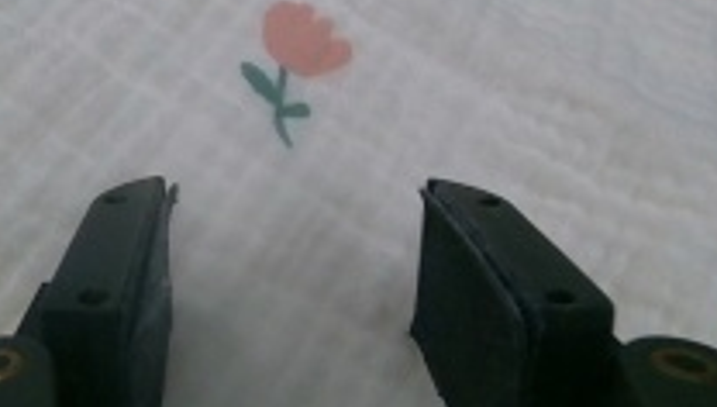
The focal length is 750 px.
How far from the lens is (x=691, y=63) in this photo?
0.17m

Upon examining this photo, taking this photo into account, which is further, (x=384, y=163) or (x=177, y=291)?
(x=384, y=163)

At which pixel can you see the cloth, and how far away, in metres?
(529, 22), 0.162 metres

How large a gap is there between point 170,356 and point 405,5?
0.279 feet

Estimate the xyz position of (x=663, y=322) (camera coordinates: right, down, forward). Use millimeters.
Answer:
(51, 20, 138)

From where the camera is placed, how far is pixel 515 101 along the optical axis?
15.1 cm

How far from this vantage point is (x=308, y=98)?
136mm

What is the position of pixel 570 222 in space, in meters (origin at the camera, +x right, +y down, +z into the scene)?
(0.037, 0.003, 0.143)

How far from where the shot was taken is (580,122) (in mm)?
154

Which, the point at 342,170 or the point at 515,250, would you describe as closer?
the point at 515,250

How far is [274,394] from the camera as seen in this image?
0.11 m

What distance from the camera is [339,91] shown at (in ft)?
0.46

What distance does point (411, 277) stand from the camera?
127 millimetres

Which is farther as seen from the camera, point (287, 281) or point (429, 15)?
point (429, 15)

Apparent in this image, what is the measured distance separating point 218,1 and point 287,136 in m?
0.03

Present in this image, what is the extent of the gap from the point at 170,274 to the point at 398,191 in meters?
0.04

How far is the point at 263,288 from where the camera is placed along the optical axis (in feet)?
0.39

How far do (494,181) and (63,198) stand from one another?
0.249 ft
